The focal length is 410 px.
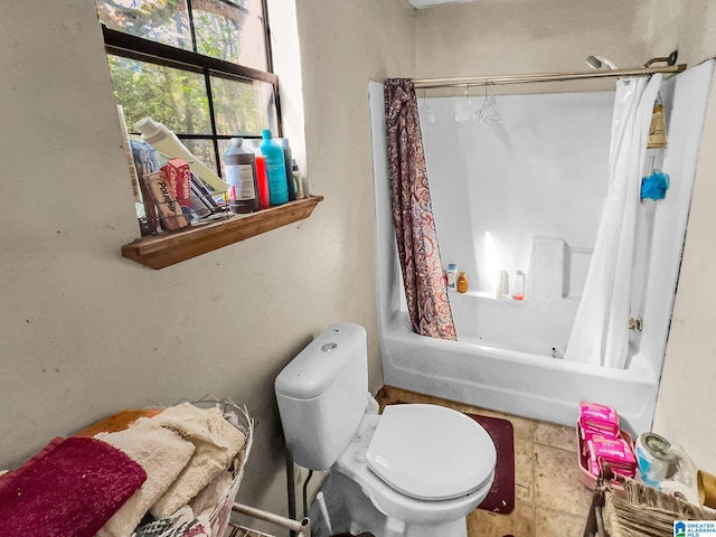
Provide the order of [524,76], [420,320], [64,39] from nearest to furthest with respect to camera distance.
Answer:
[64,39]
[524,76]
[420,320]

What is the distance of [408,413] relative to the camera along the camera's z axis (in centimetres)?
157

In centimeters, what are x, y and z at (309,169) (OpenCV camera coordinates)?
(-18, -36, 150)

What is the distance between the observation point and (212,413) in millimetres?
799

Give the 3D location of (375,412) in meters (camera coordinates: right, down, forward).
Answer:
(0.07, 0.61, 1.74)

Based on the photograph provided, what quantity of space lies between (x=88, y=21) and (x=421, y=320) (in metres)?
2.01

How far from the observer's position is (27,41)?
678 mm

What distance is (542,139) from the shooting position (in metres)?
2.55

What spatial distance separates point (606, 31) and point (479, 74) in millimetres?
681

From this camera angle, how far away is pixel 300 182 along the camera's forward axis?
58.7 inches

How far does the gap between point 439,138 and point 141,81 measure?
2.11m

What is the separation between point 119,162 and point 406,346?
184cm

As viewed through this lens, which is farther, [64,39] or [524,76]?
[524,76]

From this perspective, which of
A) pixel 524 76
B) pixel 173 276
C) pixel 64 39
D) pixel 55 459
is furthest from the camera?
pixel 524 76

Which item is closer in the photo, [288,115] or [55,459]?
[55,459]

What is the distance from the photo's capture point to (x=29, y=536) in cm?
51

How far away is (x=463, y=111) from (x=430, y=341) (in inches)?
50.8

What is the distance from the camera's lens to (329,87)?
5.24 feet

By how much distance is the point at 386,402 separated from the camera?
2369 millimetres

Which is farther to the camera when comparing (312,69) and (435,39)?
(435,39)

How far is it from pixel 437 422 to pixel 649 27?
2303 mm

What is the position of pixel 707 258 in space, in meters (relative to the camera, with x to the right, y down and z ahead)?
(1.31, -0.04, 1.53)

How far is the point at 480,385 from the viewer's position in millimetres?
2268
